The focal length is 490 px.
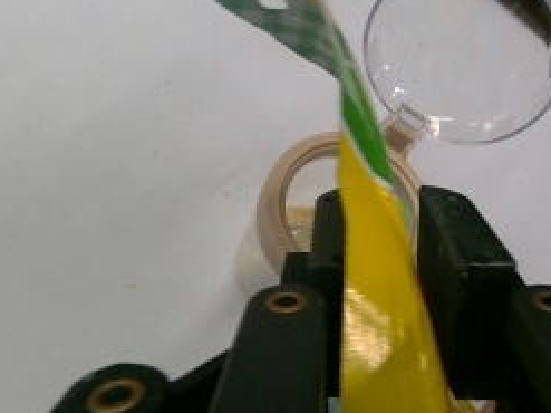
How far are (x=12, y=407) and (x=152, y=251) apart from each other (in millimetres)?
97

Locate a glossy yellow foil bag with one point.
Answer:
[375, 322]

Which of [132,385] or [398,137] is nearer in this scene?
[132,385]

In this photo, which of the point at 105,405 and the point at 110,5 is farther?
the point at 110,5

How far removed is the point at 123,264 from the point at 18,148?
3.46 inches

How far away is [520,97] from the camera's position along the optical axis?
18.3cm

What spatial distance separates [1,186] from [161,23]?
0.478 feet

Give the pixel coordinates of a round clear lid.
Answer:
(465,47)

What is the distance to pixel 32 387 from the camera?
245 mm

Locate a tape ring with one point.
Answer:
(279, 190)

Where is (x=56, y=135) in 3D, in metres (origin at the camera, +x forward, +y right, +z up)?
(0.297, -0.123, 0.041)

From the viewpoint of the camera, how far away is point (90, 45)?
324mm

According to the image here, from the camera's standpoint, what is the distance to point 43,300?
261 mm

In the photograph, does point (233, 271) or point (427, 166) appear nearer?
point (233, 271)

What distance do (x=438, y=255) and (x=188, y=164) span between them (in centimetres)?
23.7

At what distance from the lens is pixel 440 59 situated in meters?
0.196

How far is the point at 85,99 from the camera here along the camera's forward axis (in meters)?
0.309

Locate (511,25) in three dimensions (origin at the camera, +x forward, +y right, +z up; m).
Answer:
(0.172, 0.088, 0.068)

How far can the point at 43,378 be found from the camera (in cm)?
24.7

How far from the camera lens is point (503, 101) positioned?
0.189 metres
